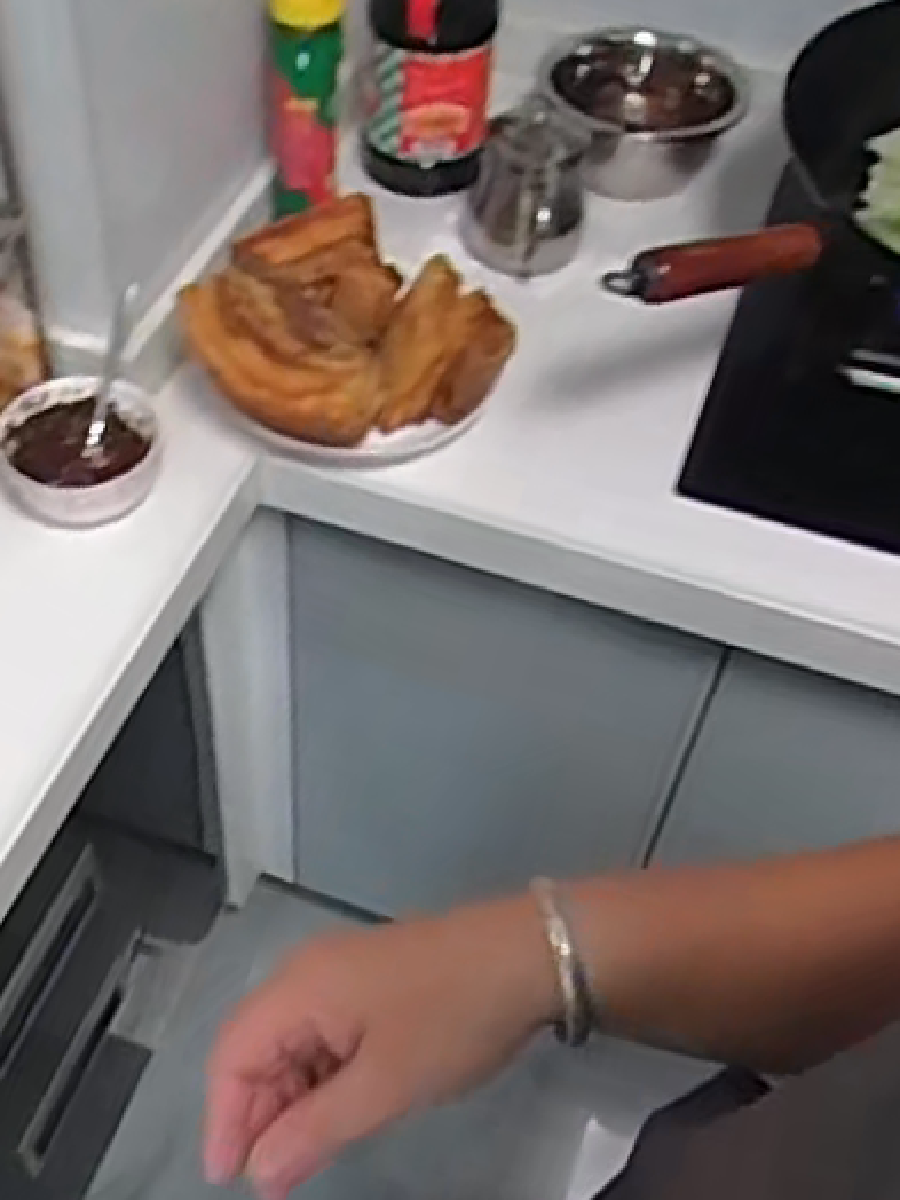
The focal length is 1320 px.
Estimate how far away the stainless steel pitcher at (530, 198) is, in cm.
106.6
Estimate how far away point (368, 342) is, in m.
0.89
